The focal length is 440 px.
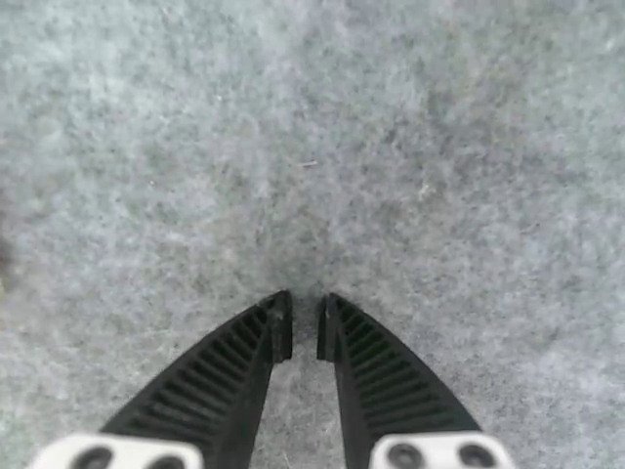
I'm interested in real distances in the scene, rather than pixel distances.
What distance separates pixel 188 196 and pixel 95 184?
24 millimetres

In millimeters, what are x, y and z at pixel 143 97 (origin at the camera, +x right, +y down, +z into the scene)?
(-41, -33, 110)

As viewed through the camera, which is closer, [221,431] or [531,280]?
[221,431]

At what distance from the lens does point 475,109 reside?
4.43 inches

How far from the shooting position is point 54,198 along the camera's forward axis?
11.5 centimetres

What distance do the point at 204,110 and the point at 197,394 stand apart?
2.61 inches

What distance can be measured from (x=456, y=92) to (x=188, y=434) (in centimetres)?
9.7

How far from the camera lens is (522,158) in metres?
0.12

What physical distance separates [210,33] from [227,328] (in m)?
0.07

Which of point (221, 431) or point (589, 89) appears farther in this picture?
point (589, 89)

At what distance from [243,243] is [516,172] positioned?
0.244 feet

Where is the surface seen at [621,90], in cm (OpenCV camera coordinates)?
(8.0, -3.5, 11.3)

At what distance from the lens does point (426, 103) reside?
0.366 feet

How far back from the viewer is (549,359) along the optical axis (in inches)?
5.14

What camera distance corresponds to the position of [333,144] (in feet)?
0.37

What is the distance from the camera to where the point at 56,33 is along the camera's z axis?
107 millimetres

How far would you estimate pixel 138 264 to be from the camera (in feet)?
0.39

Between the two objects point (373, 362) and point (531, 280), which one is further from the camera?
point (531, 280)

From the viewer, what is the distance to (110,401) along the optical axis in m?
0.13

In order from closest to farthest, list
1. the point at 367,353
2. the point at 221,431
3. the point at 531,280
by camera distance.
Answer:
the point at 221,431
the point at 367,353
the point at 531,280

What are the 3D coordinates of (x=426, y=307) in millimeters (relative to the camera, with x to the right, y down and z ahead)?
(34, 22, 126)

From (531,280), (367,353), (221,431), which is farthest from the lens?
(531,280)

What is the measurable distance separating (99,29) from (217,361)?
0.08 meters
